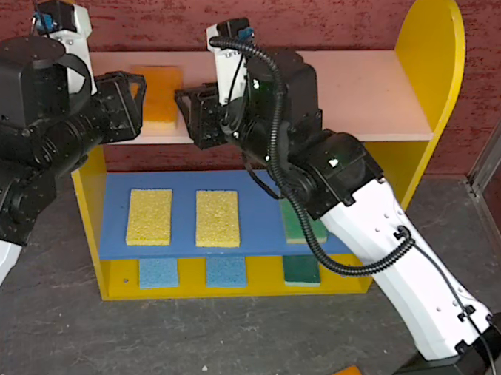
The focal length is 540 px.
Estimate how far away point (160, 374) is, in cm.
93.3
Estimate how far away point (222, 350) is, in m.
0.964
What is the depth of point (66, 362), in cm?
94.7
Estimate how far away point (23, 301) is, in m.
1.020
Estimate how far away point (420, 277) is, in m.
0.517
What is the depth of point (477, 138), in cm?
119.7
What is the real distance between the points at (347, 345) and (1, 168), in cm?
73.7
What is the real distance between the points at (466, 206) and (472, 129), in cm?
17.0
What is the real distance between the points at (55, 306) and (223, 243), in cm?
35.2
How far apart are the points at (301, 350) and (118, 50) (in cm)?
64.6
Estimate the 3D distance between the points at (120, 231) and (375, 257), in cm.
51.1
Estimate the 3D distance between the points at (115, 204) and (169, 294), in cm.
20.1
